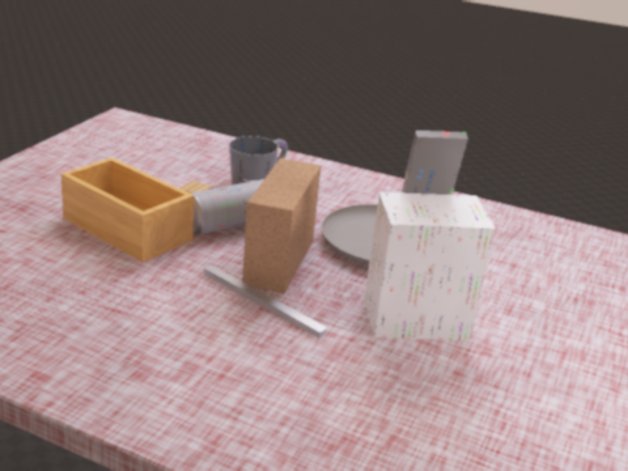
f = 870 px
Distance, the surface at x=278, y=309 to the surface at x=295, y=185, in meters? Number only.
0.149
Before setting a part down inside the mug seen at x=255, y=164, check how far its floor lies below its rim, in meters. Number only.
0.054
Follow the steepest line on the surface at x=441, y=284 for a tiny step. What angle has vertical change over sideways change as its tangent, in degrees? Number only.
90
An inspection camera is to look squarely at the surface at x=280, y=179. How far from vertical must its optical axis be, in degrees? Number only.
0
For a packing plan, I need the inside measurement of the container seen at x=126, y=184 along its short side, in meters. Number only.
0.069
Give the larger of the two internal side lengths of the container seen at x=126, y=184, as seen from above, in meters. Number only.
0.141
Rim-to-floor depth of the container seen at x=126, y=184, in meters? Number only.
0.056
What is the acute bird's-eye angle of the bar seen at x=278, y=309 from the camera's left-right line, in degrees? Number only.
40
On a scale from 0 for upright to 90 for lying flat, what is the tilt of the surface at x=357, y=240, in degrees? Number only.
90
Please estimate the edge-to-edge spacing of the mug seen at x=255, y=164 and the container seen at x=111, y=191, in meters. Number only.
0.147
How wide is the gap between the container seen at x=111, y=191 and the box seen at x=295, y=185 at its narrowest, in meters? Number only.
0.090
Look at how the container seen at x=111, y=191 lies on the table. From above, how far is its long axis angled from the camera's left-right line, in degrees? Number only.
38
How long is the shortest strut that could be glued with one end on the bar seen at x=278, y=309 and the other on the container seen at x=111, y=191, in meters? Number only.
0.068
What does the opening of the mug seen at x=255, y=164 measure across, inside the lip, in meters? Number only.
0.068
